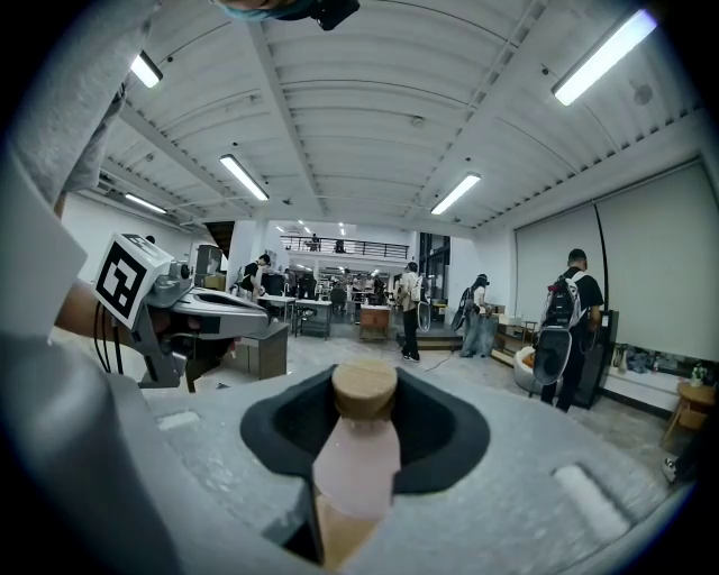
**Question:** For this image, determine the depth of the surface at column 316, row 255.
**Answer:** 5.65 m

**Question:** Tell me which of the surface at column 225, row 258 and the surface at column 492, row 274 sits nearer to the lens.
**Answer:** The surface at column 492, row 274

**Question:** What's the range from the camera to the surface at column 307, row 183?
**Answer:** 2.54 m

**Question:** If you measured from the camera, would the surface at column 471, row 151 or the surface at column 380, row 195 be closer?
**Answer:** The surface at column 471, row 151

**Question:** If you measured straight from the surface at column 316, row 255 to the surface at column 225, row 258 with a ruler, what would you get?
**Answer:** 3.12 m

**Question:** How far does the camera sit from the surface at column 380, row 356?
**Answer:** 2.91 m

